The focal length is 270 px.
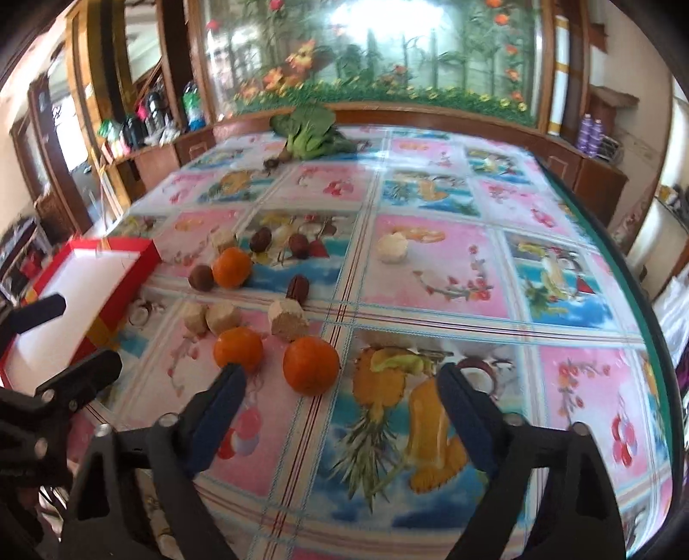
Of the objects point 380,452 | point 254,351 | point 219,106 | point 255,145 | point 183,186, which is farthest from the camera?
point 219,106

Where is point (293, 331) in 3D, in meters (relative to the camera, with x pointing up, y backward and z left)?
(-0.025, -0.164, 0.030)

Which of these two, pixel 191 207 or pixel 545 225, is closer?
pixel 545 225

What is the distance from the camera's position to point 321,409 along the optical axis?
137 mm

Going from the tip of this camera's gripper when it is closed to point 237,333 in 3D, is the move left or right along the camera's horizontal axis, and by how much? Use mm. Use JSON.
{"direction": "left", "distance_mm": 63}

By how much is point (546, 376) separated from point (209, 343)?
23.7cm

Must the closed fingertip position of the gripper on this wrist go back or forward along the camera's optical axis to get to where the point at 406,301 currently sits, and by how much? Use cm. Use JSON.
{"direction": "forward", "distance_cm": 5.7}

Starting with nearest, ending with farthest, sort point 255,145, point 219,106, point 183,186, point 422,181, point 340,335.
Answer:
1. point 340,335
2. point 422,181
3. point 183,186
4. point 255,145
5. point 219,106

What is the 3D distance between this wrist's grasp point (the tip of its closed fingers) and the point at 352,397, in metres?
0.03

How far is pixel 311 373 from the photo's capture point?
0.424 ft

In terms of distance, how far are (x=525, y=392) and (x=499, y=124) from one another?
1.25 meters

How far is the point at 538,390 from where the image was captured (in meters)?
0.13

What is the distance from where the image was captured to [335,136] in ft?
1.24

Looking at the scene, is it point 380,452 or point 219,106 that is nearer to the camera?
point 380,452

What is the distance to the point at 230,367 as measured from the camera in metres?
0.10

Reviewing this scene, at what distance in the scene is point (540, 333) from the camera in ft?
0.51

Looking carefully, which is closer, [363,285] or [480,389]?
[480,389]

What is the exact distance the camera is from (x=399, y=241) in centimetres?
21.0

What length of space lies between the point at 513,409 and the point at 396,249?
14.6 centimetres

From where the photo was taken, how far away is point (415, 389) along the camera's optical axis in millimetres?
141

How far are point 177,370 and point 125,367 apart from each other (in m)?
0.06

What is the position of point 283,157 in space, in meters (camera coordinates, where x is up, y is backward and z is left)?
(0.221, -0.393, 0.095)

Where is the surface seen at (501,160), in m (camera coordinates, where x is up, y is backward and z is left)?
(0.241, -0.382, -0.296)

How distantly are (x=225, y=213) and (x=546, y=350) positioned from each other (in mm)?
355

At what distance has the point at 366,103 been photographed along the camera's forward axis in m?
0.97

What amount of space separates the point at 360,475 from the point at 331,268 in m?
0.15

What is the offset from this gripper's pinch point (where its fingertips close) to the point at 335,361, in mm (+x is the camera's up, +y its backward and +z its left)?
(0, -8, 4)
